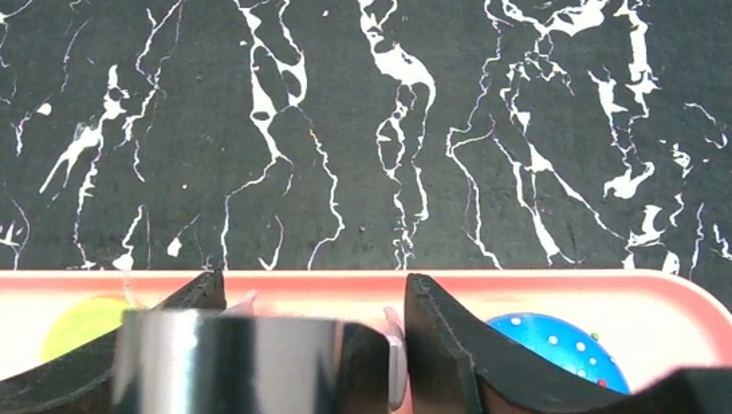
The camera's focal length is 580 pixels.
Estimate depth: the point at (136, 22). 263 mm
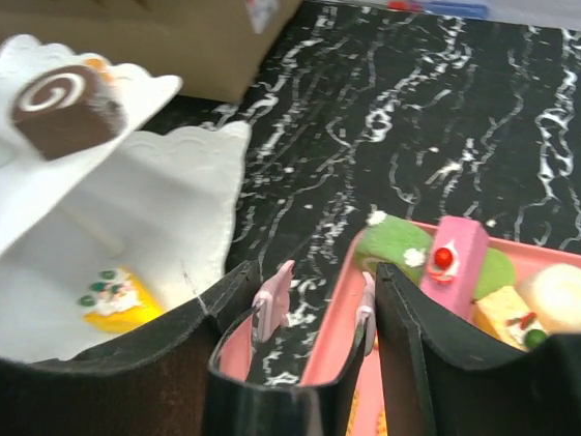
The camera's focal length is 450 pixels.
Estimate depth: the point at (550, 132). 379 mm
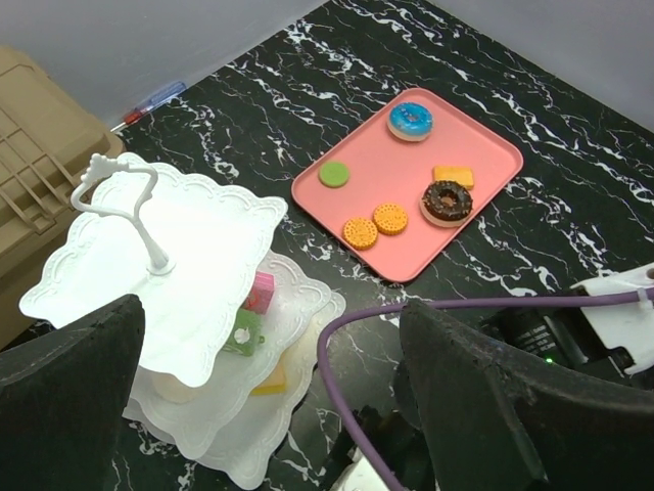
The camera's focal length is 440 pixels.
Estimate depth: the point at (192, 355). 274 mm
